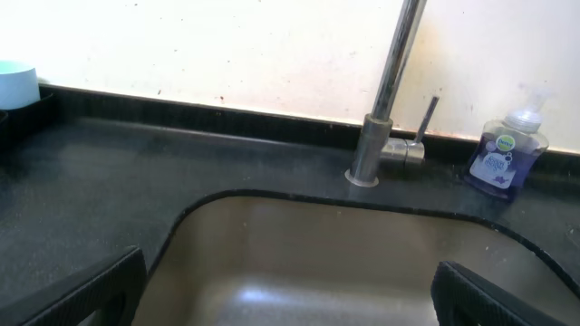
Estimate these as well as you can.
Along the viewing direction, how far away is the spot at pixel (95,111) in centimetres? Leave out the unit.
47.3
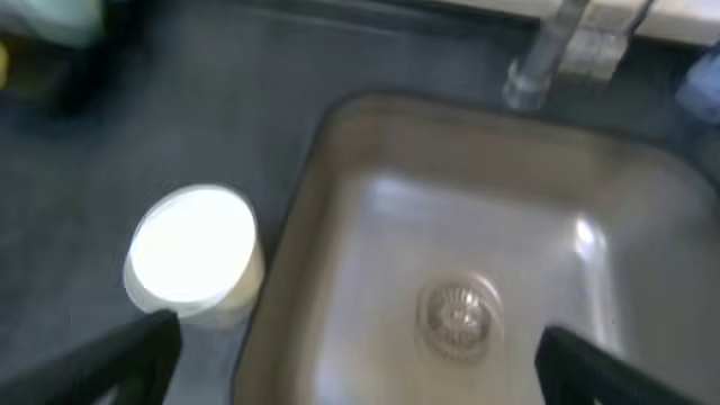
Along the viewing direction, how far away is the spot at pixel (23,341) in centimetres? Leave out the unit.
27.5
